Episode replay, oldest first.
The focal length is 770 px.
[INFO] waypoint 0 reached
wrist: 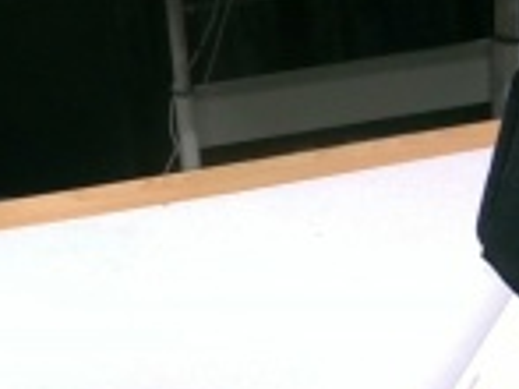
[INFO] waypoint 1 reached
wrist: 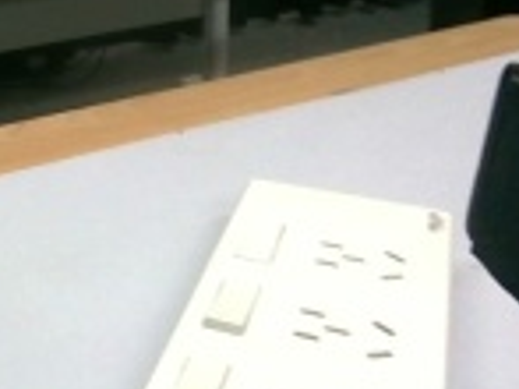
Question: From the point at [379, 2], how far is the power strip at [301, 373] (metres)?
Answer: Estimated: 2.92m.

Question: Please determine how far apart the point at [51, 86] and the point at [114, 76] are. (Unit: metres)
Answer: Roughly 0.21m in a straight line.

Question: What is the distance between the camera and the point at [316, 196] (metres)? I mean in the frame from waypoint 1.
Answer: Looks like 0.36m.

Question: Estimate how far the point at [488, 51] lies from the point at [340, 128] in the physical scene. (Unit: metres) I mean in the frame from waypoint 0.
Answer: ~0.40m

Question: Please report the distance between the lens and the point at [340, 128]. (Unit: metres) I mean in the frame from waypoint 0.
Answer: 2.15m or so.

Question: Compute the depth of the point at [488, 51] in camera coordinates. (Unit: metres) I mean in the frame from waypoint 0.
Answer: About 2.10m from the camera.

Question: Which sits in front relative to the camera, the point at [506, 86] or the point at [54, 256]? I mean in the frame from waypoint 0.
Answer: The point at [54, 256], it seems.

